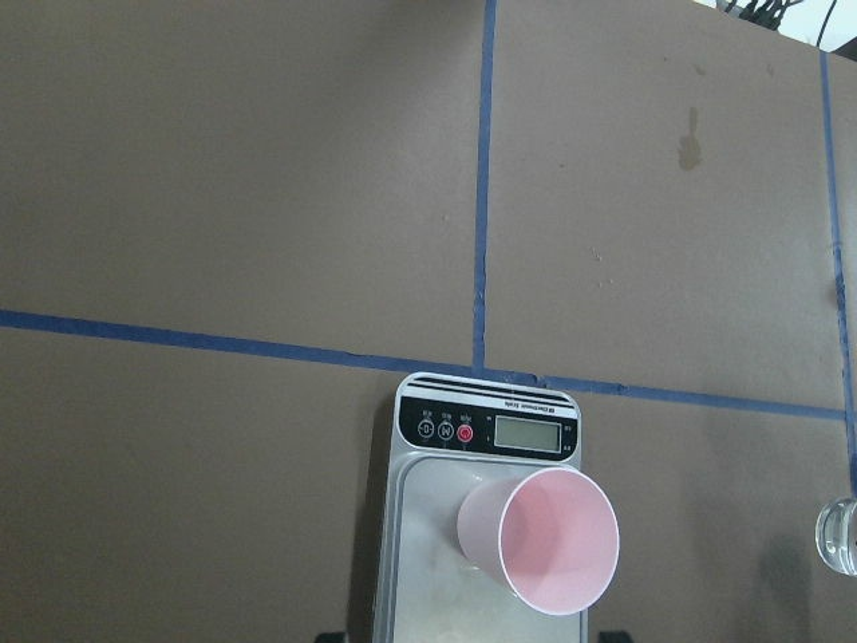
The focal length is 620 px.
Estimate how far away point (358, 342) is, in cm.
45.6
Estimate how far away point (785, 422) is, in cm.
58.5
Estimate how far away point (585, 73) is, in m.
0.58
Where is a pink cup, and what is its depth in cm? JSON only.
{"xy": [541, 537], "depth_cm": 41.5}
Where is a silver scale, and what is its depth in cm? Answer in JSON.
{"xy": [418, 516], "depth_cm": 41.6}
